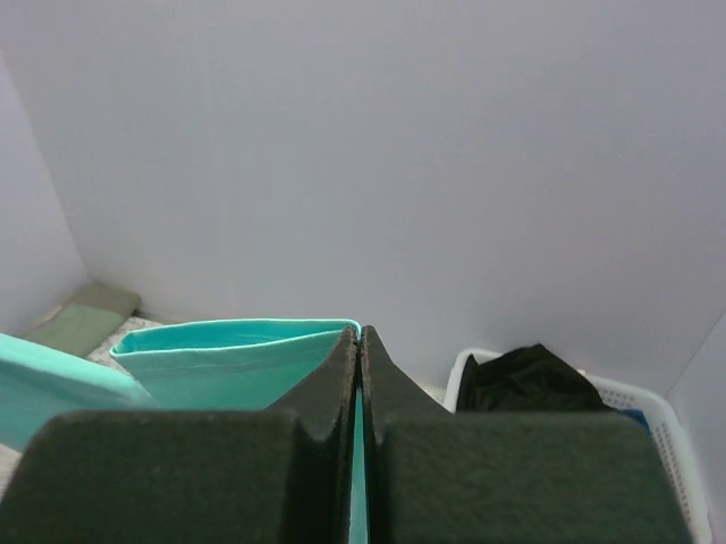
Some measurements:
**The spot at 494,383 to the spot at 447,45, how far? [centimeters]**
53.5 cm

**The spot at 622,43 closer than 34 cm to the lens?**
No

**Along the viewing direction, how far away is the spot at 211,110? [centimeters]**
71.1 cm

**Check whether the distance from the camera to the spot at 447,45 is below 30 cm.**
No

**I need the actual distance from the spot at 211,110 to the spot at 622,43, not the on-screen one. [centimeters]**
58.0 cm

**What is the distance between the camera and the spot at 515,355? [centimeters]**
77.2 cm

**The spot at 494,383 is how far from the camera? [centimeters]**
77.0 cm

